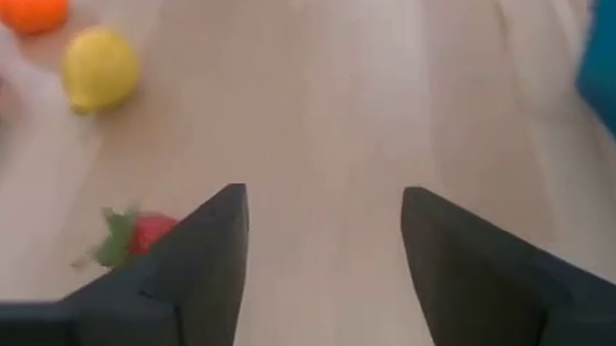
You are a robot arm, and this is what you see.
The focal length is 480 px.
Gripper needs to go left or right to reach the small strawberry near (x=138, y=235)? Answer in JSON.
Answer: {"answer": "left"}
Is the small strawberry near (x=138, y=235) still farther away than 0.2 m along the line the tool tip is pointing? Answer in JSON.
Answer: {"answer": false}
